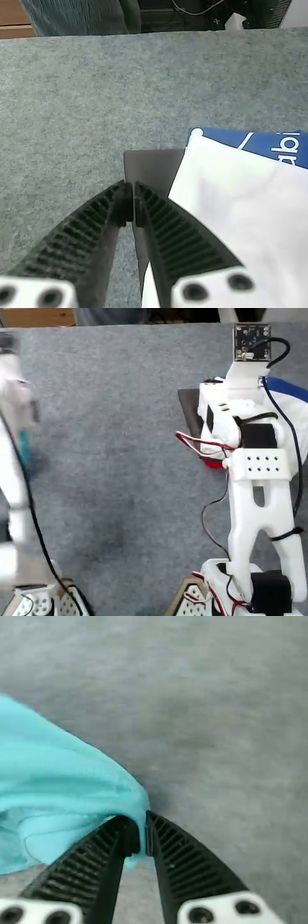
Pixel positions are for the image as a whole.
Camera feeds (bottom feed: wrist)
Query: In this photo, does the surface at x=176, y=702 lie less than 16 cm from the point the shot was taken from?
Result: nope
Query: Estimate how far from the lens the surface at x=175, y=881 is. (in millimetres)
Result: The surface at x=175, y=881 is at a depth of 91 mm.
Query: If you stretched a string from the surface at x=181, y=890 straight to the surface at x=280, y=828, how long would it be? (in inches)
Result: Going straight from the surface at x=181, y=890 to the surface at x=280, y=828 covers 6.8 in.
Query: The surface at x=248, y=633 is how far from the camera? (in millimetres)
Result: The z-distance from the camera to the surface at x=248, y=633 is 219 mm.
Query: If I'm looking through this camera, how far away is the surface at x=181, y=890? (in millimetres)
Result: The distance from the camera to the surface at x=181, y=890 is 86 mm.
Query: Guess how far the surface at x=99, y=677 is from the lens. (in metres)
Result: The surface at x=99, y=677 appears at a camera distance of 0.227 m.
